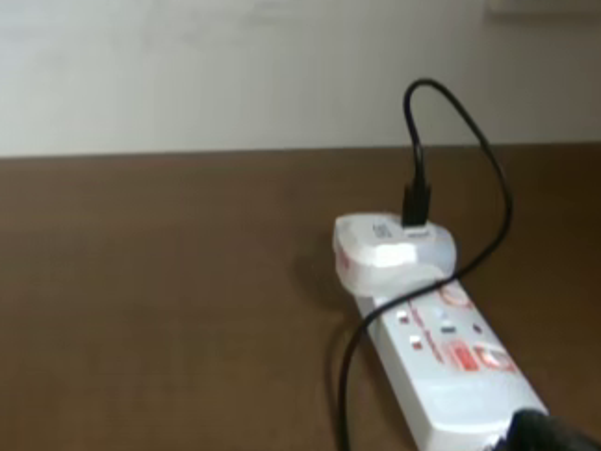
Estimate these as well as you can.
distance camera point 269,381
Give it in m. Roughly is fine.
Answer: 0.35 metres, roughly.
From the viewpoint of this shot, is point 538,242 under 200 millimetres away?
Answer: no
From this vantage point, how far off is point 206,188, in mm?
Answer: Estimated at 549 millimetres.
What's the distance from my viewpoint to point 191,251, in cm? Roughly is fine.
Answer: About 46 centimetres.
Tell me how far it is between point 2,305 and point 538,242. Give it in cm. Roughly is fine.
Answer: Straight line: 41 centimetres.
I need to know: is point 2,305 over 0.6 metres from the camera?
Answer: no
